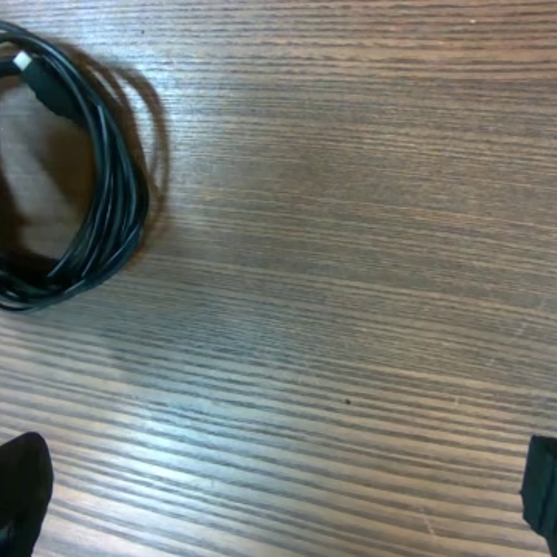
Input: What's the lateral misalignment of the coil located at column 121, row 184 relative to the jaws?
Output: 8.1 centimetres to the left, approximately.
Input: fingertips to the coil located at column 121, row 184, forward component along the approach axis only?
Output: Roughly 15.6 centimetres ahead of the tips.
